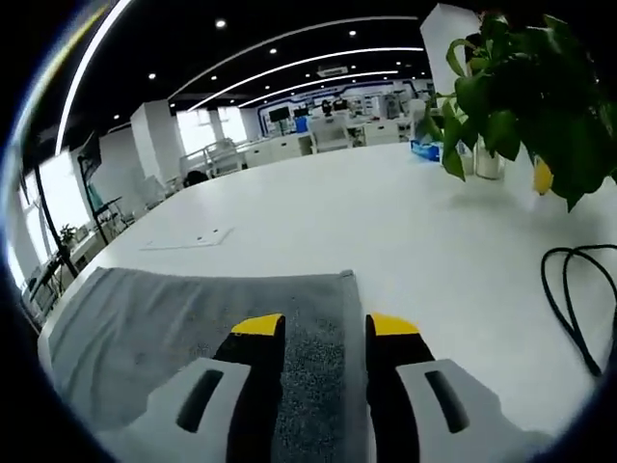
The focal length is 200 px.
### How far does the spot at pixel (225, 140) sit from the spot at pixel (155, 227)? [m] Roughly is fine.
2.5 meters

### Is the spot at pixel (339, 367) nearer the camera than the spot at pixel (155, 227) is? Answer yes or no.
Yes

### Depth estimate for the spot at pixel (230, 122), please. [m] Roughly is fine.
5.3 meters

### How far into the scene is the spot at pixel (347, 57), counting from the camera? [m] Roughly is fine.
4.1 meters

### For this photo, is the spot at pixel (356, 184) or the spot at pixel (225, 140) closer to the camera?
The spot at pixel (356, 184)

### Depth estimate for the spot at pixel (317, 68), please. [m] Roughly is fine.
4.7 meters

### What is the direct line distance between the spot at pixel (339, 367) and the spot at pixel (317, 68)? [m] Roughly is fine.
6.5 meters

